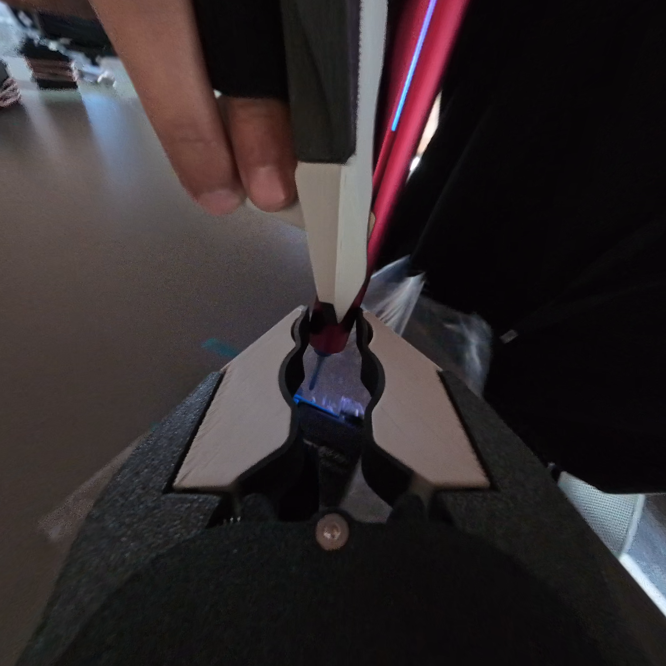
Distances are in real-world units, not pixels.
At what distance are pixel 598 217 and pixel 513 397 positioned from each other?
0.180 m

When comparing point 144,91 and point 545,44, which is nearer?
point 144,91

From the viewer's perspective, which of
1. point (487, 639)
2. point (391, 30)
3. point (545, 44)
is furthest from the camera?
point (545, 44)

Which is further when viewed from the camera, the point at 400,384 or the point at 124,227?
the point at 124,227

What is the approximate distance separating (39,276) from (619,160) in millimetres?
402

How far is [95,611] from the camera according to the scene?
45mm

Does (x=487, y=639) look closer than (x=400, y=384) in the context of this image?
Yes

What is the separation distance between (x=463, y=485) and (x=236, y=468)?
0.049 meters

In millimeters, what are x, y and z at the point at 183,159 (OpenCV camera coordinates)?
(-42, -48, 85)

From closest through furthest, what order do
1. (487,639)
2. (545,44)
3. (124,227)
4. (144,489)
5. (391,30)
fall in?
(487,639) → (144,489) → (391,30) → (545,44) → (124,227)

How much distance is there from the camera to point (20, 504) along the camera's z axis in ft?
0.459

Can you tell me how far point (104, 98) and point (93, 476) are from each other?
498 mm

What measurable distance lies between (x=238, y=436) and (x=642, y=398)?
311 mm

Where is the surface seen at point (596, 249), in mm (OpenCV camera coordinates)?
(193, -61, 217)

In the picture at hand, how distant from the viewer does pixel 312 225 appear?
3.46 inches

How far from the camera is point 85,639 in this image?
40 mm

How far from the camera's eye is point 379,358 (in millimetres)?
99

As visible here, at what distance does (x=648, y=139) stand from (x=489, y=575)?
0.856 feet

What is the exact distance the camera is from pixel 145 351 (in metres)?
0.201

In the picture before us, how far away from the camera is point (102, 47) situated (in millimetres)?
1482

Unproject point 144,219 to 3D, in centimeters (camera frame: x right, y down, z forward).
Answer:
(-17.6, -10.4, 28.2)

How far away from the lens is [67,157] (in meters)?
0.312

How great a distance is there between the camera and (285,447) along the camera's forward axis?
6.9 cm
